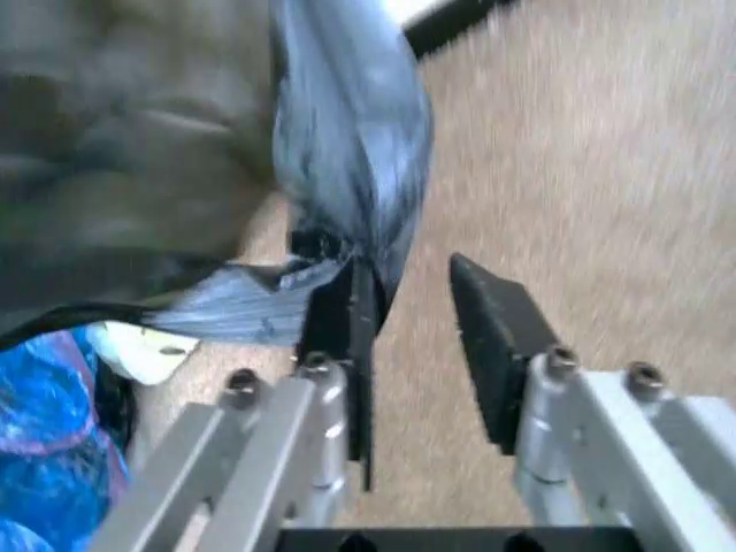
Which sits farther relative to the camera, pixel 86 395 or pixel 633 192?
pixel 86 395

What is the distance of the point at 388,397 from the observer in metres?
0.452

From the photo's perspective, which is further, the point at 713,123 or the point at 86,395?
the point at 86,395

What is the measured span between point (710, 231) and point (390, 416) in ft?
1.130

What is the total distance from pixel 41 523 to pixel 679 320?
842mm

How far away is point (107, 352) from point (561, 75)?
0.730m

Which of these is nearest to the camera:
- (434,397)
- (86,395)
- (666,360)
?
(666,360)

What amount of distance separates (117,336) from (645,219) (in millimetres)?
716

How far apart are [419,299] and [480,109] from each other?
0.205 m

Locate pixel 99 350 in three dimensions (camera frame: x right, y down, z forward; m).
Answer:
(-0.432, 0.089, 0.603)

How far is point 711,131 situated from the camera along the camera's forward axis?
0.362 meters

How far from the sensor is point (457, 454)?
0.402 m

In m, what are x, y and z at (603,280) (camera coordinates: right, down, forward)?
(0.243, 0.002, 0.378)

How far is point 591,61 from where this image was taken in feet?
1.429

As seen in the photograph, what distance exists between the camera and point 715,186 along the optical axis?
13.76 inches

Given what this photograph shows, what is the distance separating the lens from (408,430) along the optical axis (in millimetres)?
432

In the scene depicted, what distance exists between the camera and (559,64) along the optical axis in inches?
17.84

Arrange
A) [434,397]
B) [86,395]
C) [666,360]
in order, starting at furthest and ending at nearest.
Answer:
[86,395] → [434,397] → [666,360]

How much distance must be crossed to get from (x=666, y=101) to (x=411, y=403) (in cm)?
36.4

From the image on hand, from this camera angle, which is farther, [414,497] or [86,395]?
[86,395]

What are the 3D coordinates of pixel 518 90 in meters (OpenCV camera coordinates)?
(0.194, -0.178, 0.471)

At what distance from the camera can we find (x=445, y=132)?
0.505 metres

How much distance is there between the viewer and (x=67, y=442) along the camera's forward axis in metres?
0.575
